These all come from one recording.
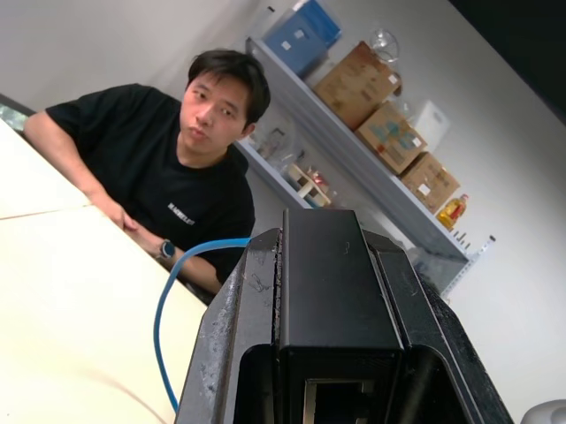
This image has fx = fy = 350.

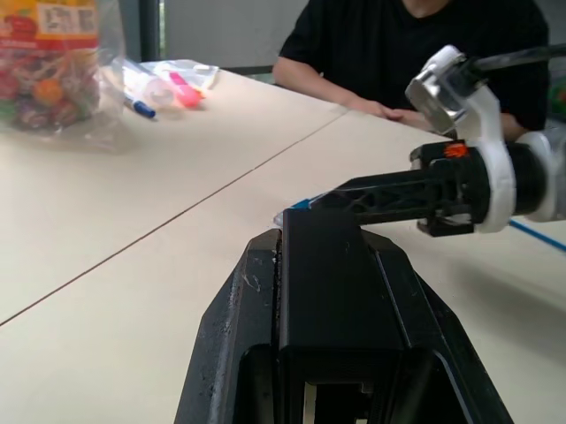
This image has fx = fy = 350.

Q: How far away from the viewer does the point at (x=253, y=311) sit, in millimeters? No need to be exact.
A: Approximately 61 mm.
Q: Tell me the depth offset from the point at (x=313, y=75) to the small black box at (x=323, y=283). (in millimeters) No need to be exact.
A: Approximately -751 mm.
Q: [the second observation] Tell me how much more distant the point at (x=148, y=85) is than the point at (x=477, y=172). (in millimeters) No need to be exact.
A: Approximately 257 mm.
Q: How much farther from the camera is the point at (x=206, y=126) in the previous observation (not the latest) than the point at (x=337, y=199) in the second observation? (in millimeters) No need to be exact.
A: 629 mm.
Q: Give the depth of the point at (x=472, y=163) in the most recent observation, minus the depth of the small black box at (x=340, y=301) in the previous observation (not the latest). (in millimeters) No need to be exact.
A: 132 mm.
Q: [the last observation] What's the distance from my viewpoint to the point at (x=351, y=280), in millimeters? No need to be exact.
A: Approximately 64 mm.
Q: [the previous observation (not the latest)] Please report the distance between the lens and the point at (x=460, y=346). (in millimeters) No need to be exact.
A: Approximately 61 mm.
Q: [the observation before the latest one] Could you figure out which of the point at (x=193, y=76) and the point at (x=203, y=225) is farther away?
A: The point at (x=203, y=225).
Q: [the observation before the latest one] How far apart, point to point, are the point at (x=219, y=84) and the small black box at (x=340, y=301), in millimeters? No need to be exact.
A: Approximately 817 mm.
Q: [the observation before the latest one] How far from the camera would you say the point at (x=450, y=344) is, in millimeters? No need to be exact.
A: Approximately 61 mm.
